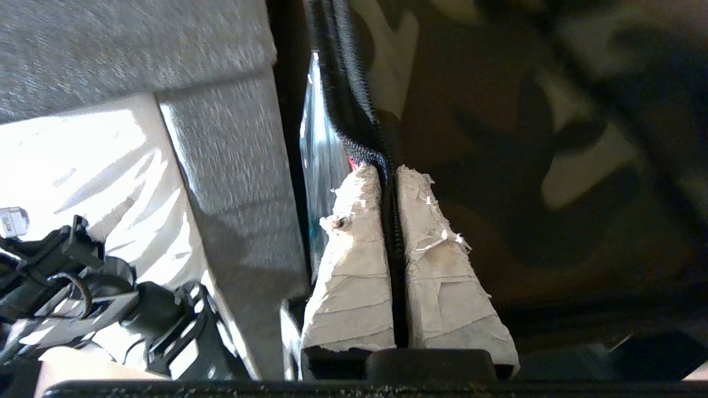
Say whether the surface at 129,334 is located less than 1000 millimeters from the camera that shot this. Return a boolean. True
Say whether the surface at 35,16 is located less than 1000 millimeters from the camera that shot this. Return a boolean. True
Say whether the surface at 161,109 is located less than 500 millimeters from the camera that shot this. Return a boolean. False
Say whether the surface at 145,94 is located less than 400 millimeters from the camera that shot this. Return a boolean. False
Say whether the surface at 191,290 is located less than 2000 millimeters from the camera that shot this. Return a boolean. True
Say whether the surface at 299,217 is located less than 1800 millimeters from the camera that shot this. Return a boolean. True
